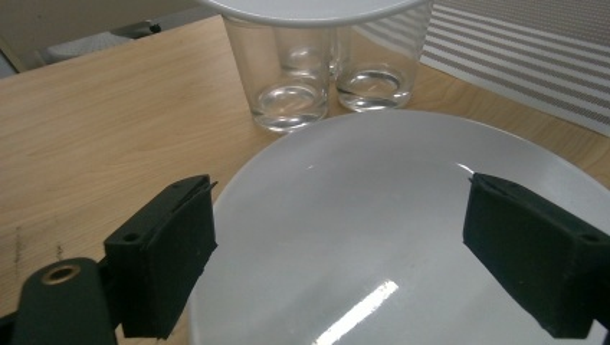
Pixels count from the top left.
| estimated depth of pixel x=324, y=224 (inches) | 6.7 |
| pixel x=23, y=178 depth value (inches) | 8.8 |
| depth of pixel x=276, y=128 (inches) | 9.4 |
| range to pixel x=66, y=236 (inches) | 7.3 |
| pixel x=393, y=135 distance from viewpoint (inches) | 8.0 |
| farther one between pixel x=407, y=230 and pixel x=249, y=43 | pixel x=249, y=43 |
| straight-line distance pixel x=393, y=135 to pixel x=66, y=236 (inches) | 8.3 |
